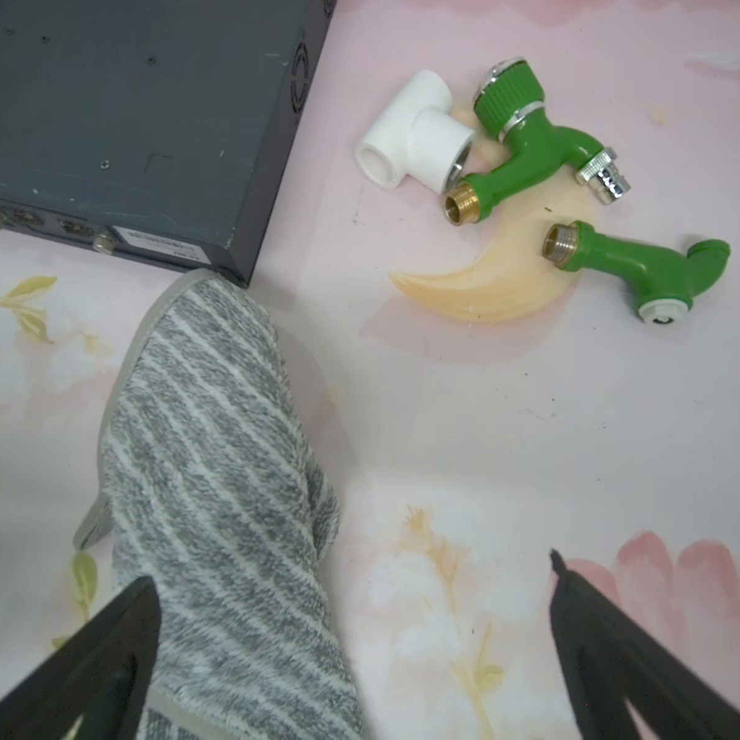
The photo shows the dishcloth, relative to the dark flat metal box at x=22, y=129, on the right.
To avoid the white tee, the gripper should sidestep left.
Sliding the dark flat metal box at x=22, y=129 over to the dishcloth would move it in the image in this vertical direction: down.
For the dishcloth versus the white tee in the camera frame, the vertical direction is down.
